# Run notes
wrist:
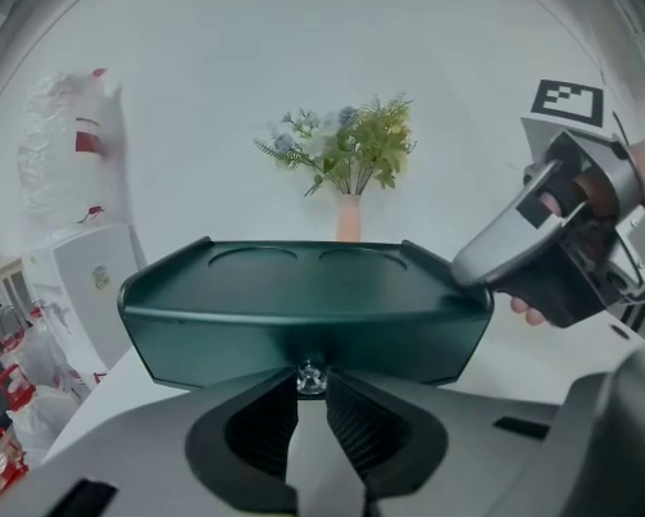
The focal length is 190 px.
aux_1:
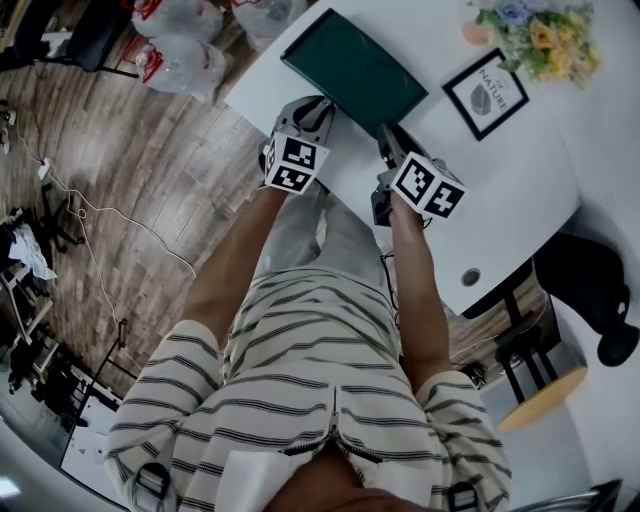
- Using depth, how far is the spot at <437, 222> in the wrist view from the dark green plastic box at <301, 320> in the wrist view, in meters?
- Approximately 0.579m.
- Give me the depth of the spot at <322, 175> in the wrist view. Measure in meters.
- Roughly 0.392m.
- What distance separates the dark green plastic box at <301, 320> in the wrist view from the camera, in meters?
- It's 0.106m away.
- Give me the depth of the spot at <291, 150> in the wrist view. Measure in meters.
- 0.350m, roughly.
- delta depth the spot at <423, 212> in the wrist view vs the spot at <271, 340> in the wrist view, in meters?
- It's 0.420m farther away.
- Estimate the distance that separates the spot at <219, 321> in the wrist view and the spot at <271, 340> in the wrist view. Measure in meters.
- I get 0.034m.
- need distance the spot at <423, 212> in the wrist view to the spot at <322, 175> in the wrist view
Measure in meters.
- 0.321m or so.
